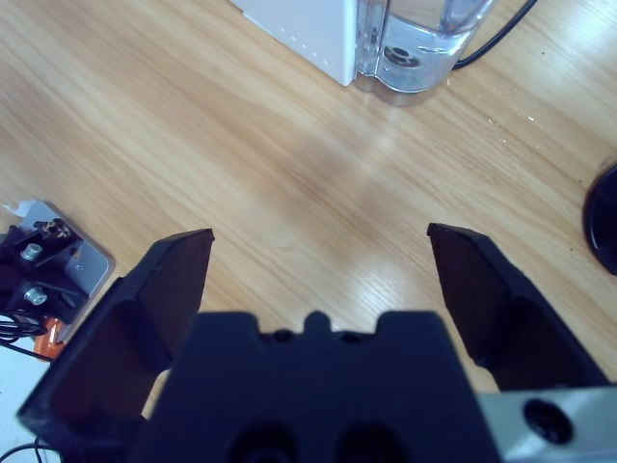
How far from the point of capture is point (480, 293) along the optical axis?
8.6 centimetres

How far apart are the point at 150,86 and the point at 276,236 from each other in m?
0.197

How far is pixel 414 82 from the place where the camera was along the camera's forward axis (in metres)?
0.226

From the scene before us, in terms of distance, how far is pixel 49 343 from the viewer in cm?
28.2

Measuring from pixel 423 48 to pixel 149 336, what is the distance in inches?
8.70

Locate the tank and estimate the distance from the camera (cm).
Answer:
(424,39), 17.8 cm

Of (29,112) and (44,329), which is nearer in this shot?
(44,329)

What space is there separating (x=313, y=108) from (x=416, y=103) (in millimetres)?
94

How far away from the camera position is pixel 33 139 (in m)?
0.296

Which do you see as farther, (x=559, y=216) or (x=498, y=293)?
(x=559, y=216)

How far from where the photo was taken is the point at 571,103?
0.247 metres

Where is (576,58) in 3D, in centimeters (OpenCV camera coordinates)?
(23.3, -16.7, 24.5)

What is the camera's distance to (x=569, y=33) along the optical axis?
9.65 inches

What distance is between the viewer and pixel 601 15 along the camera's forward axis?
0.241 metres

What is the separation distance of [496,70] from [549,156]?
0.089 metres

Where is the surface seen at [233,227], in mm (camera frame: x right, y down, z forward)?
(-80, -17, 277)

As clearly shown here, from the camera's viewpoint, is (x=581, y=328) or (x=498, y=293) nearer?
(x=498, y=293)

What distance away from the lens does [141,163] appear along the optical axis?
285 millimetres
